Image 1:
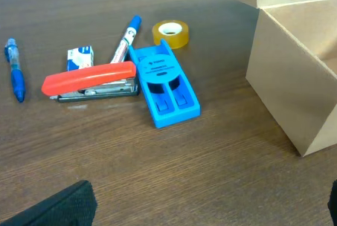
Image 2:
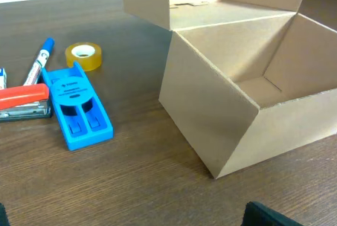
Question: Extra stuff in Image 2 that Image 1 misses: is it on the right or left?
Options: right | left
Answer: right

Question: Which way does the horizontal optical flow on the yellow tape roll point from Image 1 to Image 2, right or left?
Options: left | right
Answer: left

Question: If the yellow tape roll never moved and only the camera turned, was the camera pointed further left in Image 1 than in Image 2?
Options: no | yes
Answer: yes

